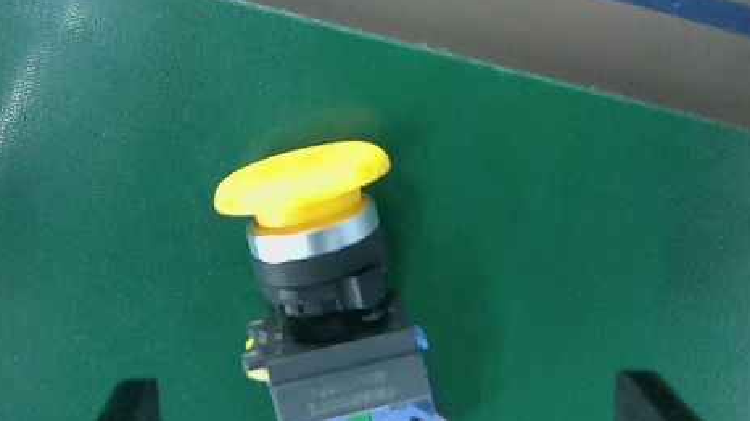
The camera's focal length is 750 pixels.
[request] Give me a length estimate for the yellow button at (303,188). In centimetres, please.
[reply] 4.1
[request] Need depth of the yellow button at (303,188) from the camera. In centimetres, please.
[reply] 16.4
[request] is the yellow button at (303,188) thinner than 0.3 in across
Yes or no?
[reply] no
